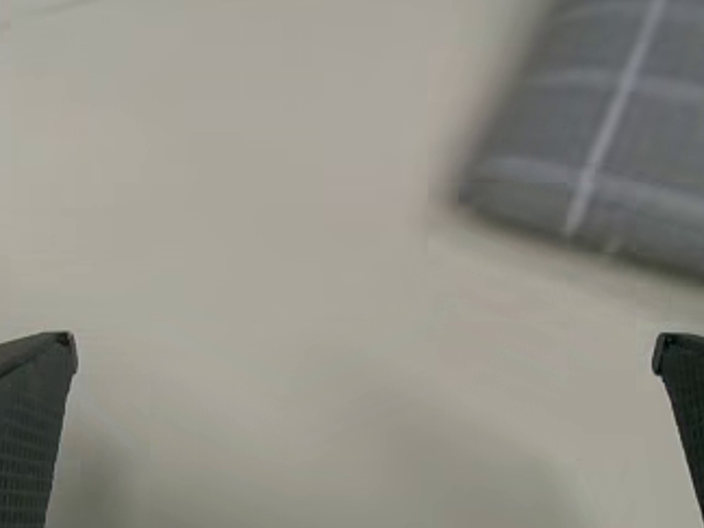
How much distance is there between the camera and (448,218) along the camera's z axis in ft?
0.660

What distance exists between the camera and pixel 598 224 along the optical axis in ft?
0.651

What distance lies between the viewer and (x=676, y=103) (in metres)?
0.229

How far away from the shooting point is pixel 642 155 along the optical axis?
0.214 meters

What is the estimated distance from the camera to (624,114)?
0.728 ft

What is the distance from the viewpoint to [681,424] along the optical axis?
10.4 centimetres

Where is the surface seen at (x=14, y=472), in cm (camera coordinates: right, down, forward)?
(-3.3, 2.0, 8.0)

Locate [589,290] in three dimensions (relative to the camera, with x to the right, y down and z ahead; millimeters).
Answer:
(52, 6, 193)

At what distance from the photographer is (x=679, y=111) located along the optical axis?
22.6 centimetres

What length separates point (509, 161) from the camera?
8.09 inches

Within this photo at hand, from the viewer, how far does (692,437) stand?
0.100 metres
